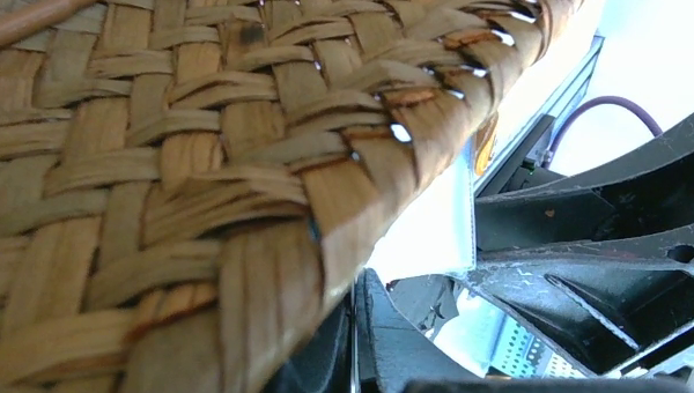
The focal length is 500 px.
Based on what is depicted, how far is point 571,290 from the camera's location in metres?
0.197

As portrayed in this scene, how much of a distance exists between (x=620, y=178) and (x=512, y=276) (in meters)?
0.067

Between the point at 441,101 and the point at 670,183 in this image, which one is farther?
the point at 670,183

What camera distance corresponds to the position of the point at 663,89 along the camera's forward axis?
1.855 ft

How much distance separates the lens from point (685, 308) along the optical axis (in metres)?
0.188

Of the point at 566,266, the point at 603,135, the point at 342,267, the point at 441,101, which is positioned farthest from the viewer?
the point at 603,135

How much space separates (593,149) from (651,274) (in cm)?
49.9

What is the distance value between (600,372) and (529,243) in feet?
0.201

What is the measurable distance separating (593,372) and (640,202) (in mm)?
76

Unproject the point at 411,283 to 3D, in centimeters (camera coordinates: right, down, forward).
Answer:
(3.6, 4.9, 28.0)

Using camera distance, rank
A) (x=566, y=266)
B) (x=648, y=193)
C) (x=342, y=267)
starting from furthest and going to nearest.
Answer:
(x=648, y=193) > (x=566, y=266) > (x=342, y=267)

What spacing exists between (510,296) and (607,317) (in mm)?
41

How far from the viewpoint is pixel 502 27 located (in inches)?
4.60

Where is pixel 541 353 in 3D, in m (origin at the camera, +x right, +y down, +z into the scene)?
(0.292, 0.235, 0.732)

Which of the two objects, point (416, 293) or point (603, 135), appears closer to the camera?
point (416, 293)

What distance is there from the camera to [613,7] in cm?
55.8

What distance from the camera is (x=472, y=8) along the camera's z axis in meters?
0.121

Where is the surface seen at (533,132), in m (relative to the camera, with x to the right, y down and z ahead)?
(0.155, -0.053, 0.411)

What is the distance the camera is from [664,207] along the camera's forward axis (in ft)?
0.699

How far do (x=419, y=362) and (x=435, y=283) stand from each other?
0.246 meters

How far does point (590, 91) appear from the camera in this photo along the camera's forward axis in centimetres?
62.2

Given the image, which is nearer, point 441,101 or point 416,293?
point 441,101

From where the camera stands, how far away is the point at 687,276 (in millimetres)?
189
